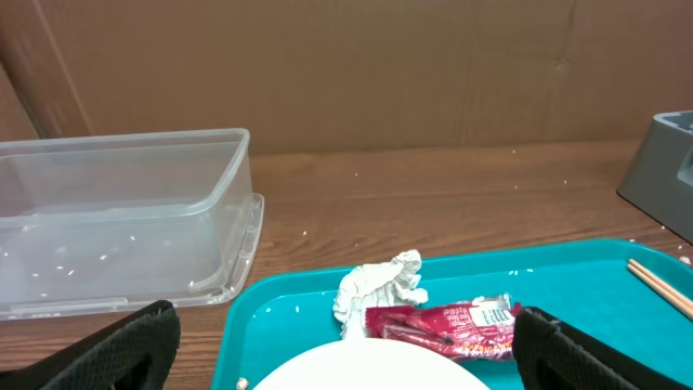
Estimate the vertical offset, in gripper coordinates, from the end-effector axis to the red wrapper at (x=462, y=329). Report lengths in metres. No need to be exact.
The gripper should go 0.14 metres down.
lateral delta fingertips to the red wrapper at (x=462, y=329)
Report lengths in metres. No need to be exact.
About 0.09 metres to the right, I think.
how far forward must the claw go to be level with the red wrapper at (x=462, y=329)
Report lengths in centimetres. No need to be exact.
It's 13 centimetres.
